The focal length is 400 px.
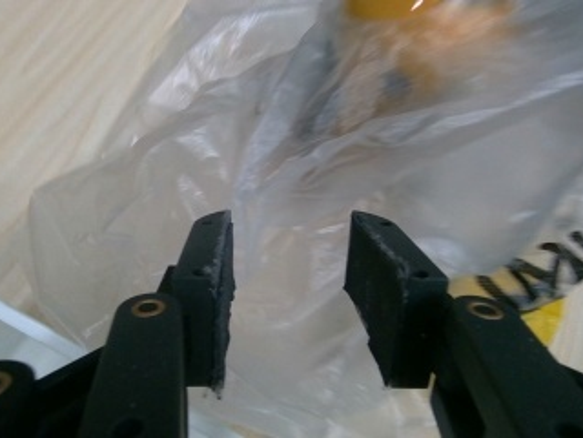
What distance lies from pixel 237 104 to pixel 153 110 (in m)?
0.052

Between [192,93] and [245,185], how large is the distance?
0.071m

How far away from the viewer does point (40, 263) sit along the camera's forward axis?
195 millimetres

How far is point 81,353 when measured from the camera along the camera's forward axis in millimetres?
116

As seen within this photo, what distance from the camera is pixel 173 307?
0.220 feet

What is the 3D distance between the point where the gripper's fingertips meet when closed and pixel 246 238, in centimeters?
10.7

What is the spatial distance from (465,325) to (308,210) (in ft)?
0.548

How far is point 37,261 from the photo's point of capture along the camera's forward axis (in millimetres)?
195

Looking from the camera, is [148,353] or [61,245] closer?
[148,353]

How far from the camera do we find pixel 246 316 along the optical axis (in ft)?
0.677

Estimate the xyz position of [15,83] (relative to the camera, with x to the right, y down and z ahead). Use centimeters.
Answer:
(-16.6, -8.2, 22.2)

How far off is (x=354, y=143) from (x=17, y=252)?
20.0 centimetres

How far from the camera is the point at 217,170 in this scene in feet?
0.748

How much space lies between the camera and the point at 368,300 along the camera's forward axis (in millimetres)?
94

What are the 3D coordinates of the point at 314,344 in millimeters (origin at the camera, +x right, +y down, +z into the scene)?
(11, 65, 208)

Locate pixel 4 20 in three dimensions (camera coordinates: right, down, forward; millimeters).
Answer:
(-181, -125, 233)

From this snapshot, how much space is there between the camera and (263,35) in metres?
0.263

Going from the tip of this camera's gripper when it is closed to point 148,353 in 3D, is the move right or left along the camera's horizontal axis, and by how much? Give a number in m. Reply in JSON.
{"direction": "left", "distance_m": 0.020}

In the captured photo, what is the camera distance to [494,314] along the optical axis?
7.0 cm

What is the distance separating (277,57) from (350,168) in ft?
0.292

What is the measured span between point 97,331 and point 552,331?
0.857 feet

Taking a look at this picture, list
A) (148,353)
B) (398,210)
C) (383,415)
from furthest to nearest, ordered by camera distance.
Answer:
(398,210) → (383,415) → (148,353)

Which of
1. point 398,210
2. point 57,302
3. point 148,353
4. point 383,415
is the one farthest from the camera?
point 398,210

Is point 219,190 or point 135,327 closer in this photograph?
point 135,327

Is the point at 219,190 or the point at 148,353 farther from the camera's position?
the point at 219,190

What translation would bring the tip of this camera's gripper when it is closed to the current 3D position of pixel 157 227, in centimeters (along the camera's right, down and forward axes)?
(-7.2, -0.3, 9.5)

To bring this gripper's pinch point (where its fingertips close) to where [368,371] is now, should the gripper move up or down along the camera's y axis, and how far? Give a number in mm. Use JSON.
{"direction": "down", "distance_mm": 71}
